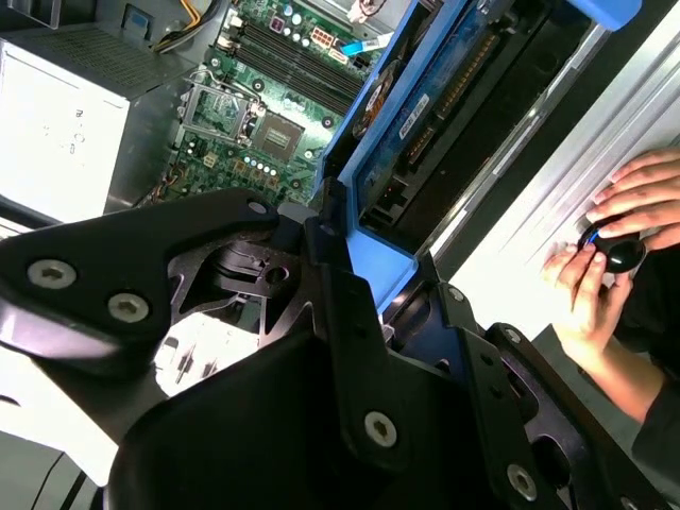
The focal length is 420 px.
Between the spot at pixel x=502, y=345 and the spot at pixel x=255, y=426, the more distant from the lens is the spot at pixel x=502, y=345.
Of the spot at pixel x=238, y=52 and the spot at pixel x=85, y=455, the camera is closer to the spot at pixel x=85, y=455.
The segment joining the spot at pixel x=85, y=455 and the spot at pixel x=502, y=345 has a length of 10.2 centimetres.
